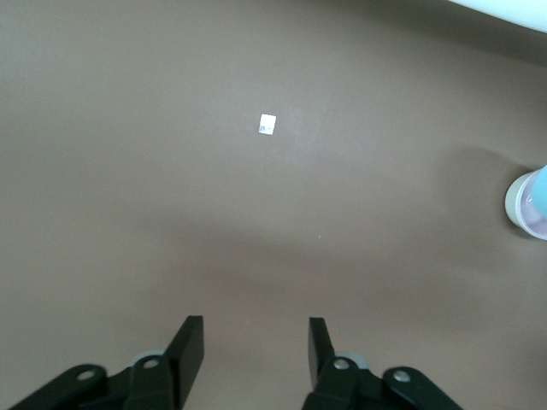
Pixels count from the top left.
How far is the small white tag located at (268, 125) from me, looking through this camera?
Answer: 549 millimetres
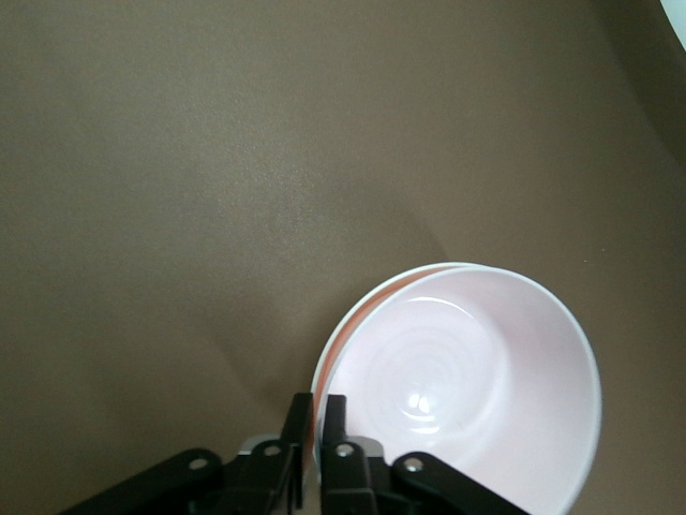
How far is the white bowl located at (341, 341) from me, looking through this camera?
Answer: 165 millimetres
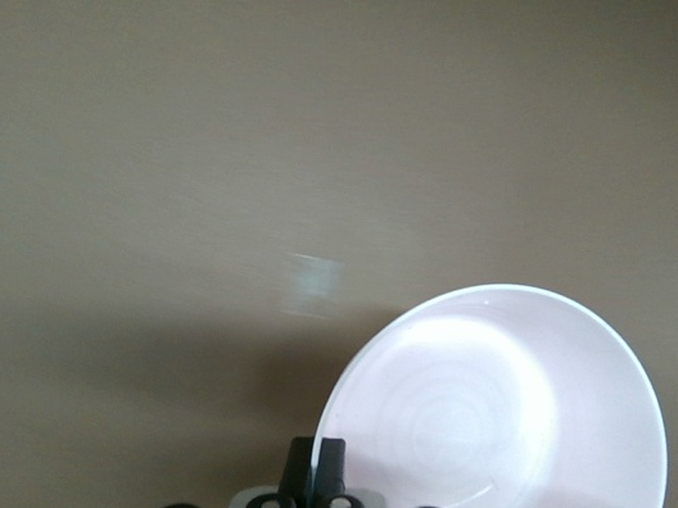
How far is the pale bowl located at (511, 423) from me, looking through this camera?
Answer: 189 millimetres
